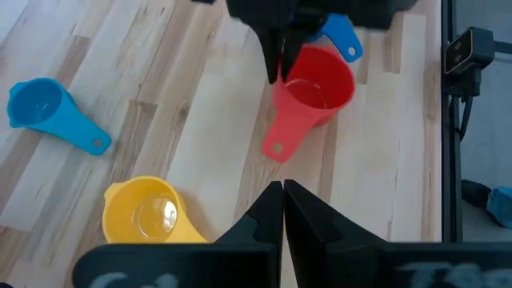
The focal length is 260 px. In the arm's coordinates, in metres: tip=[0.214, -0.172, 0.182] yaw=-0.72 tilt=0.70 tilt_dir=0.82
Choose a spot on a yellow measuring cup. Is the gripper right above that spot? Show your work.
Yellow measuring cup: at (145, 210)
Going straight down, the gripper lands at: (264, 222)
Gap right in the picture ≈ -0.137 m
Gap up in the picture ≈ 0.014 m
Picture right, in the arm's axes = (cos(yaw), sin(yaw)) = (cos(-0.72), sin(-0.72)) = (0.752, -0.659)
Picture up, in the arm's axes = (-sin(yaw), cos(yaw)) = (0.659, 0.752)
Move = gap right × picture right + gap up × picture up = -0.137 × (0.752, -0.659) + 0.014 × (0.659, 0.752) = (-0.094, 0.101) m
Target = tip + move = (0.214, -0.172) + (-0.094, 0.101) = (0.120, -0.071) m
Distance to move = √((-0.094)² + 0.101²) = 0.138 m
Lined up (within 0.02 m)? 0.138 ≥ 0.02, so no
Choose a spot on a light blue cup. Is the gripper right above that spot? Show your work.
Light blue cup: at (43, 111)
Going straight down, the gripper lands at: (264, 222)
Gap right in the picture ≈ -0.290 m
Gap up in the picture ≈ 0.142 m
Picture right, in the arm's axes = (cos(yaw), sin(yaw)) = (cos(-0.72), sin(-0.72)) = (0.752, -0.659)
Picture up, in the arm's axes = (-sin(yaw), cos(yaw)) = (0.659, 0.752)
Move = gap right × picture right + gap up × picture up = -0.290 × (0.752, -0.659) + 0.142 × (0.659, 0.752) = (-0.125, 0.298) m
Target = tip + move = (0.214, -0.172) + (-0.125, 0.298) = (0.089, 0.126) m
Distance to move = √((-0.125)² + 0.298²) = 0.323 m
Lined up (within 0.02 m)? 0.323 ≥ 0.02, so no
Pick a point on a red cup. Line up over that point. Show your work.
Red cup: at (315, 93)
Going straight down, the gripper lands at: (264, 222)
Gap right in the picture ≈ 0.067 m
Gap up in the picture ≈ 0.160 m
Picture right, in the arm's axes = (cos(yaw), sin(yaw)) = (cos(-0.72), sin(-0.72)) = (0.752, -0.659)
Picture up, in the arm's axes = (-sin(yaw), cos(yaw)) = (0.659, 0.752)
Move = gap right × picture right + gap up × picture up = 0.067 × (0.752, -0.659) + 0.160 × (0.659, 0.752) = (0.156, 0.076) m
Target = tip + move = (0.214, -0.172) + (0.156, 0.076) = (0.370, -0.096) m
Distance to move = √(0.156² + 0.076²) = 0.174 m
Already lined up (within 0.02 m)? 0.174 ≥ 0.02, so no
